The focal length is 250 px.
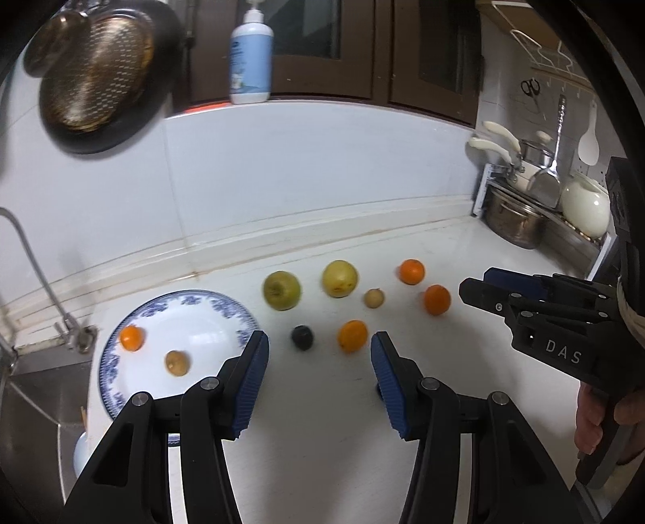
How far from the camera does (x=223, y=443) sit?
6.82 inches

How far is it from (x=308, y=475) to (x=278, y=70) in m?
0.520

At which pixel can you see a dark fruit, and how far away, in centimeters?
(302, 337), 25.8 centimeters

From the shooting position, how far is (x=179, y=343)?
0.833 feet

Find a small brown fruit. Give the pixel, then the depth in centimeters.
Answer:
(177, 363), 21.3 centimeters

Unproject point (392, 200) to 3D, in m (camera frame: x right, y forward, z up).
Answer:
(0.150, 0.475, 0.149)

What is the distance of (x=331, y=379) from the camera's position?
23.7 cm

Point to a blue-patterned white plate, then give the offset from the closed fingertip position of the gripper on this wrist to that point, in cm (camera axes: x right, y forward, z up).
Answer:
[202, 312], offset (-15.1, 16.1, -1.6)

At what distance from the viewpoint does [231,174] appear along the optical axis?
1.036ft

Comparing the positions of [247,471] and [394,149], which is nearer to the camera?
[247,471]

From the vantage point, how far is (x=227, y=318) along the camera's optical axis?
286mm

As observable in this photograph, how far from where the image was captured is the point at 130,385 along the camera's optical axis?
19.6cm

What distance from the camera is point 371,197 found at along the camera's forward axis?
449 millimetres

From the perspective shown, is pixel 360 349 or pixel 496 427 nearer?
pixel 496 427

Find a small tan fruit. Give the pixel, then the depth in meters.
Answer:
[374,298], 0.308 meters

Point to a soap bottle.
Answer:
(251, 57)

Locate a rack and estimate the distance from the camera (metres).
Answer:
(481, 191), 0.537 metres

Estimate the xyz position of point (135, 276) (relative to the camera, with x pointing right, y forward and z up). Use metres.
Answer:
(-0.292, 0.313, -0.005)

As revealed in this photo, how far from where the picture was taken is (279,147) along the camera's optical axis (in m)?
0.322

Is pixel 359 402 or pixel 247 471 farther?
pixel 359 402

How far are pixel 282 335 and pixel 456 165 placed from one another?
0.545 meters

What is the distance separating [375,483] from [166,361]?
9.22 inches

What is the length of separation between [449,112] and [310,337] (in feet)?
2.029
